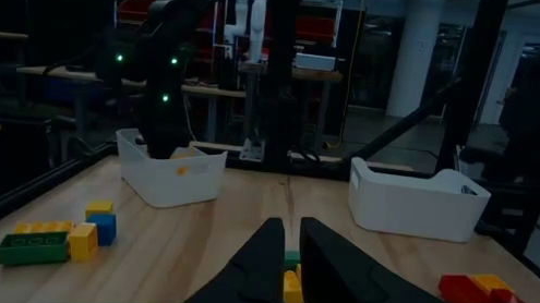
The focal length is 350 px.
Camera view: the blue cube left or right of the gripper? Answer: Confirmed: left.
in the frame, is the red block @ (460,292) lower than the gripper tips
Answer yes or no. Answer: Yes.
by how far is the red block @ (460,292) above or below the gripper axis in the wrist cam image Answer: Roughly 193 mm down.
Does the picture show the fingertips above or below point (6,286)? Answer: The fingertips appear above point (6,286) in the picture.
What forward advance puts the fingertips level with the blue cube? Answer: 289 mm from the fingertips.
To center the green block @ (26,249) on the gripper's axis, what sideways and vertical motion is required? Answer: Adjust 262 mm left and 144 mm down.
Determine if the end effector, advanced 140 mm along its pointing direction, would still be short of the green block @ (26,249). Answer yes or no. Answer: yes
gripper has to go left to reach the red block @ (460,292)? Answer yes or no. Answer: no
